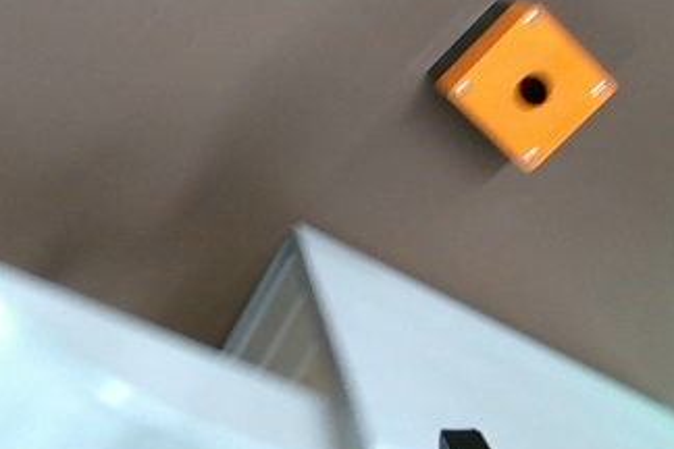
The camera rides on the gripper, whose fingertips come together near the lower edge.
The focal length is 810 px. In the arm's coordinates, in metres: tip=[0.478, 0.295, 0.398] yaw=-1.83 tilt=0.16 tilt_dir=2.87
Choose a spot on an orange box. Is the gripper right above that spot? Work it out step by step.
Orange box: pixel (514, 75)
Spot straight below the gripper: (232, 81)
Error right in the image ≈ 0.173 m
Error up in the image ≈ 0.013 m
Image right, in the arm's axes = (cos(yaw), sin(yaw)) = (cos(-1.83), sin(-1.83)) = (-0.256, -0.967)
Image up, in the arm's axes = (-sin(yaw), cos(yaw)) = (0.967, -0.256)
Move = error right × image right + error up × image up = 0.173 × (-0.256, -0.967) + 0.013 × (0.967, -0.256) = (-0.032, -0.171) m
New position = tip + move = (0.478, 0.295) + (-0.032, -0.171) = (0.446, 0.124) m
Length of the move = √((-0.032)² + (-0.171)²) = 0.174 m
Lined up (within 0.02 m)? 0.174 ≥ 0.02, so no
